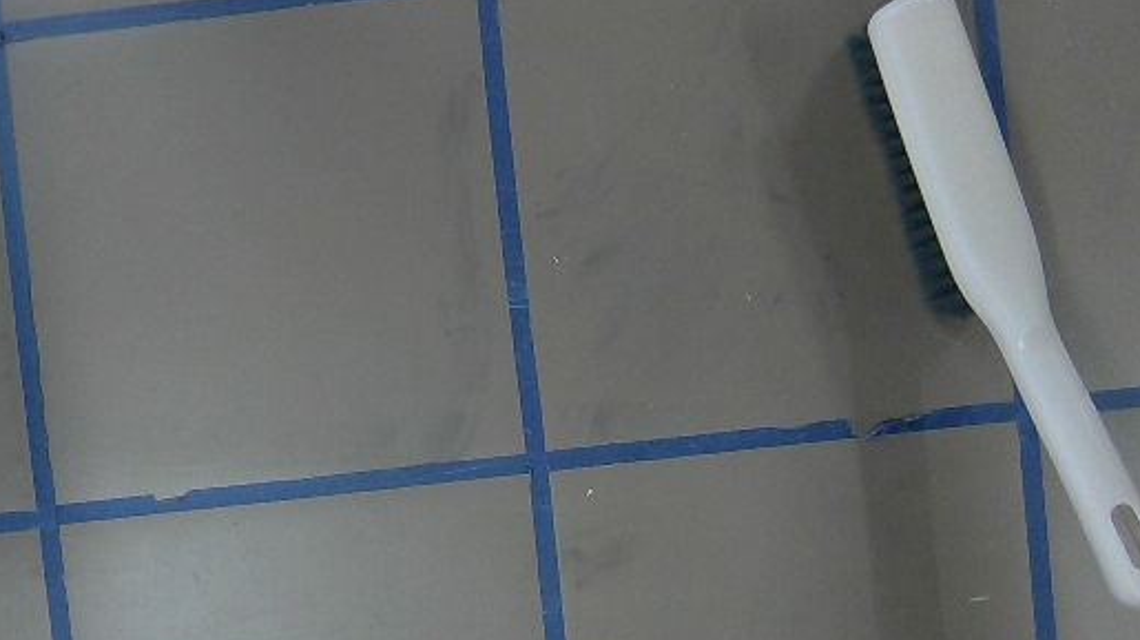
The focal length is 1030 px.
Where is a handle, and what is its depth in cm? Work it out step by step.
Position in the image: (1118, 525)
Opposite edges: (1061, 479), (1117, 453)
Apparent size = sqrt((1117 - 1061)**2 + (479 - 453)**2) = 62 px
True size ~ 2.4 cm
Distance from the camera = focal length * true size / apparent size = 1030 * 2.4 / 62 = 39.9 cm
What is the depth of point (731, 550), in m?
0.503
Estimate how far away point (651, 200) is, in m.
0.497
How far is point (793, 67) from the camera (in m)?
0.492
